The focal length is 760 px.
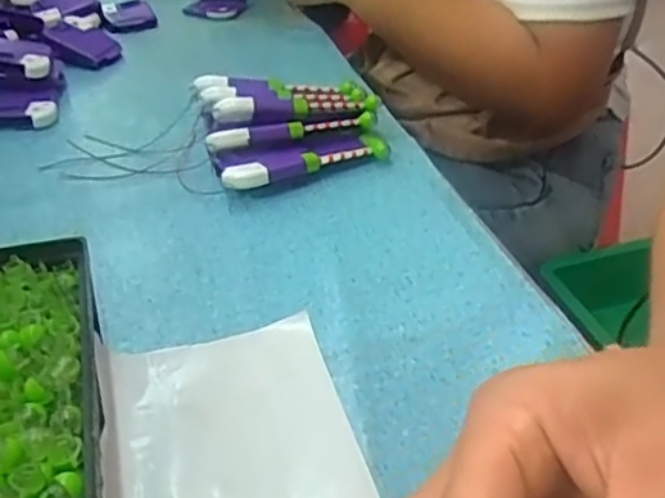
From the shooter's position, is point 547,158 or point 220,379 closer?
point 220,379

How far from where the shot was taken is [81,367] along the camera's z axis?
309mm

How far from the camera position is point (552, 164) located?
838 millimetres

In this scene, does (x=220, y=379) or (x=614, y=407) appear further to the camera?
(x=220, y=379)

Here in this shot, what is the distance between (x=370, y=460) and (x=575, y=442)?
15.2 cm

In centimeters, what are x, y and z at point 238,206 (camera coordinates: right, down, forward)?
(-6.2, -2.8, 50.1)

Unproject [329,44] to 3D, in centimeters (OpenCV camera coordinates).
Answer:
(-0.3, -22.4, 83.7)

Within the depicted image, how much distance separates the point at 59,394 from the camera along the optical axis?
1.003 feet

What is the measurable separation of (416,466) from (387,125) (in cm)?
30.1

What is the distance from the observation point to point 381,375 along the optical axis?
0.376 meters

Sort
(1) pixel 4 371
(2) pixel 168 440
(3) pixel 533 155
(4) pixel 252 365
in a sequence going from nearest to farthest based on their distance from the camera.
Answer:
(1) pixel 4 371 < (2) pixel 168 440 < (4) pixel 252 365 < (3) pixel 533 155

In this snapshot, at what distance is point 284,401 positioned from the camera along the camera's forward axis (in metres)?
0.365

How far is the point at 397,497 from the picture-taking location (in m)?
0.318

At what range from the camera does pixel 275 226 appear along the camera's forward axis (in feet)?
1.596

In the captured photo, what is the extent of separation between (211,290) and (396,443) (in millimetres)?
146

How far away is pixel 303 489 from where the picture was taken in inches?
12.69

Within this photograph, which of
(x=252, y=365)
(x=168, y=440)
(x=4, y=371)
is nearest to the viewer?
(x=4, y=371)

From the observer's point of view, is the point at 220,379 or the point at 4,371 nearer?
the point at 4,371

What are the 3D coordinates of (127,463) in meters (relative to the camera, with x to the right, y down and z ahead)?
(-0.089, 0.094, 0.333)

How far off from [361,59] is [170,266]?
59.7 cm

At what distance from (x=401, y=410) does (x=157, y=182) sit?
0.847 feet

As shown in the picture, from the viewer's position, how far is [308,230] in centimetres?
48.1

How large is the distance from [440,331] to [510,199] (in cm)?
44.5
